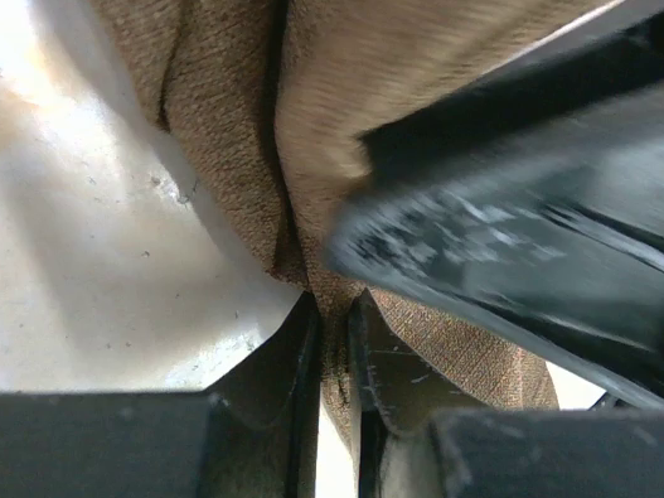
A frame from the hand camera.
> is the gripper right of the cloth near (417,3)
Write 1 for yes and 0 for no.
0
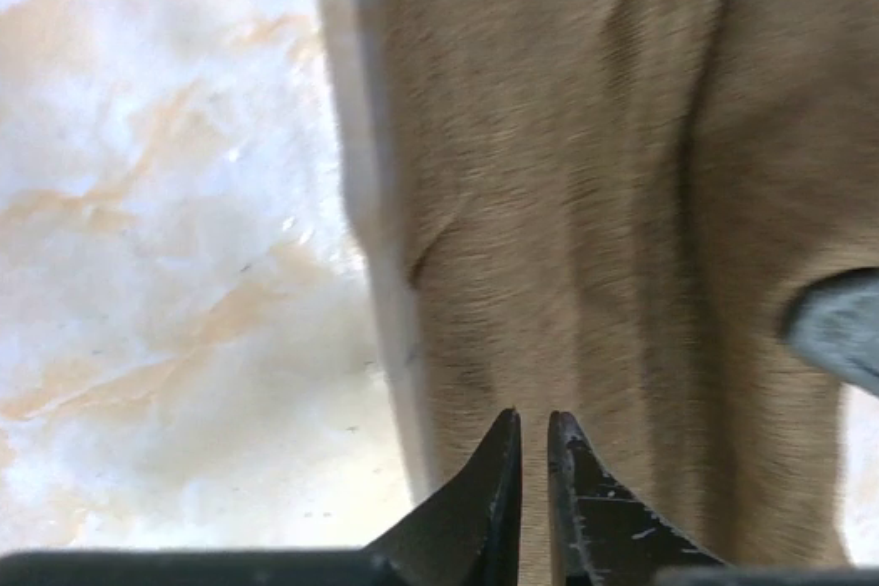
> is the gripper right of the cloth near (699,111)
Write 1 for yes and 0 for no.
0
